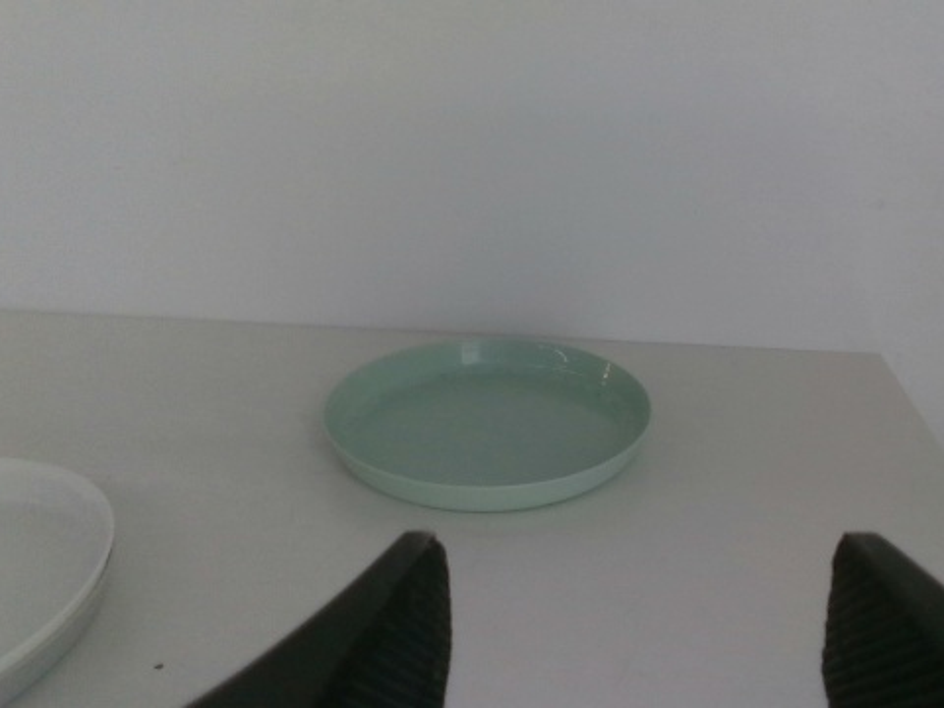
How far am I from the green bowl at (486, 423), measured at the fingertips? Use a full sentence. From the end effector fingertips to the green bowl at (486, 423) it is 41.7 centimetres.
